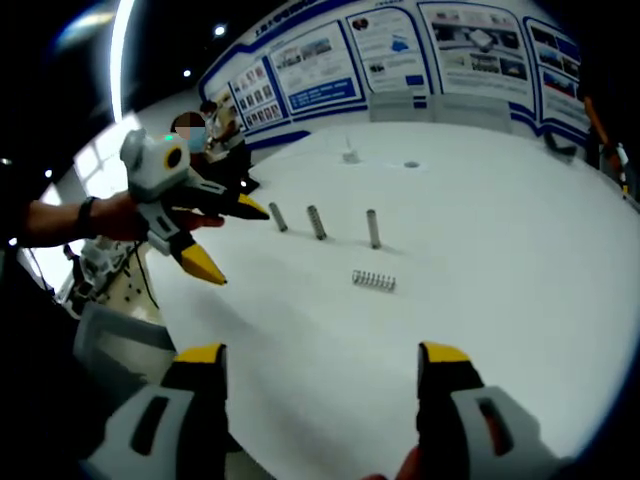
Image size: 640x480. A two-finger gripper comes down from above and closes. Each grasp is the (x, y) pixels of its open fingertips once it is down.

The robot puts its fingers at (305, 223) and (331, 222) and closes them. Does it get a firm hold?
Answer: Yes

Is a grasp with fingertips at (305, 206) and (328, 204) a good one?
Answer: No

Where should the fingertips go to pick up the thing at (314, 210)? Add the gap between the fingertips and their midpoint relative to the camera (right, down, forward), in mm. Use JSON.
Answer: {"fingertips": [[301, 226], [332, 222]], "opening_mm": 51, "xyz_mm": [-10, -36, 319]}

